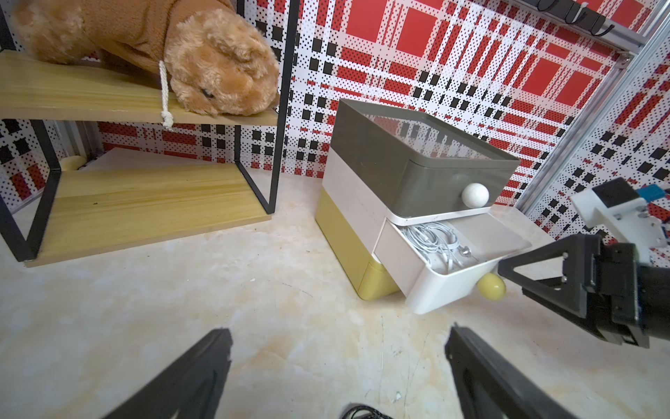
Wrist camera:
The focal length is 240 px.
Prompt: the pulled-out white drawer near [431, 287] less than 100 millimeters from the end effector fingertips
True or false?
Response: false

Prompt: How far is it, along the gripper's heading, from the fingertips to the white knob near [475, 192] in mm?
Response: about 193 millimeters

Prompt: Can you see if the yellow knob near [492, 288] is left of the fingertips? True or false?
Response: false

Prompt: Need the left-right offset of the white knob near [475, 192] wrt the fingertips. In mm, please.
Response: 162 millimeters right

Prompt: How much more must the gripper move forward for its fingers to be level with the yellow knob near [492, 288] in mm?
Response: about 133 millimeters

